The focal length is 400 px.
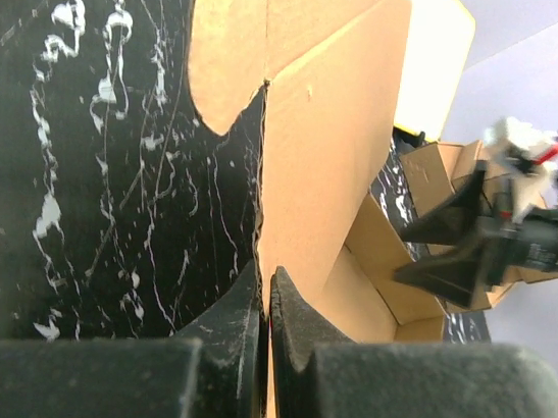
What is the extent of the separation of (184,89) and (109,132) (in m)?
0.09

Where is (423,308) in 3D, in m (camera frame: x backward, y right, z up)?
(-0.463, 0.169, -0.116)

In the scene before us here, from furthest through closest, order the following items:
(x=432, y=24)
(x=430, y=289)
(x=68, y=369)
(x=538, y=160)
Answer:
(x=432, y=24)
(x=430, y=289)
(x=538, y=160)
(x=68, y=369)

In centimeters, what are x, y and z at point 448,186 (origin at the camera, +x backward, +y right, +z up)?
(-60.5, 25.5, 3.4)

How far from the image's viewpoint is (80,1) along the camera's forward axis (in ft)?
1.01

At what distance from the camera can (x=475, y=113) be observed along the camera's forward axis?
2.760ft

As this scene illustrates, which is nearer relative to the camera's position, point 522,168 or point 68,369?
point 68,369

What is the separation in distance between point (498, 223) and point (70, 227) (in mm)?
336

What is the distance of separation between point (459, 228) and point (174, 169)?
0.29 m

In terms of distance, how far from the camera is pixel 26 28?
0.27 meters

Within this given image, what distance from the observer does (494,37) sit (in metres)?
0.78

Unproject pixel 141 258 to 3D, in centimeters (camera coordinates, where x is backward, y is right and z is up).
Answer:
(-28.0, -9.7, -3.5)

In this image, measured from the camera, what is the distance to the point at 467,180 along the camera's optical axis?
1.301ft

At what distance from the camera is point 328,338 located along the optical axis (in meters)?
0.08

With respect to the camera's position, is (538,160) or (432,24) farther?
(432,24)

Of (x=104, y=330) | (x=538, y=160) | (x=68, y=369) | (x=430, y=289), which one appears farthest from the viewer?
(x=430, y=289)

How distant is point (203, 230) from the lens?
0.33 m

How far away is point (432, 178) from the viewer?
618 millimetres

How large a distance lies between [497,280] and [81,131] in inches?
14.73

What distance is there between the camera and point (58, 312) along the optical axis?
231 mm

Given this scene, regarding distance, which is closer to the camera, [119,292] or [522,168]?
[119,292]

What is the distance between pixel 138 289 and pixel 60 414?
25.7 cm

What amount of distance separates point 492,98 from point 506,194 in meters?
0.57
